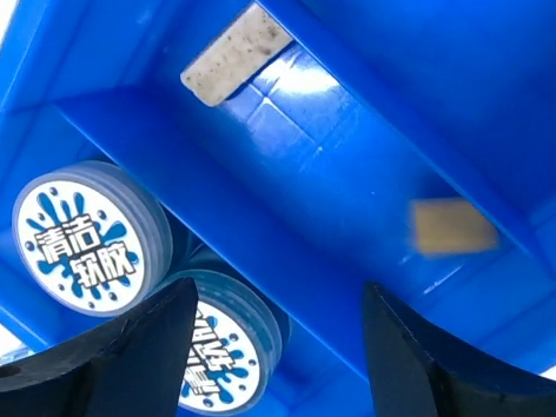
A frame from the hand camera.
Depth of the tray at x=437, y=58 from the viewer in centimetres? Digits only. 18.9
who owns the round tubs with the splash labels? Can't tell from the photo.
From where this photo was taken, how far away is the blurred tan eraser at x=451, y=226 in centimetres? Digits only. 19.7
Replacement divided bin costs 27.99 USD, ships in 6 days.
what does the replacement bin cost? It costs 27.99 USD.
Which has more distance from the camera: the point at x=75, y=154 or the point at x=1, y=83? point at x=75, y=154
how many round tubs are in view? There are two round tubs.
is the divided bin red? No, it's blue.
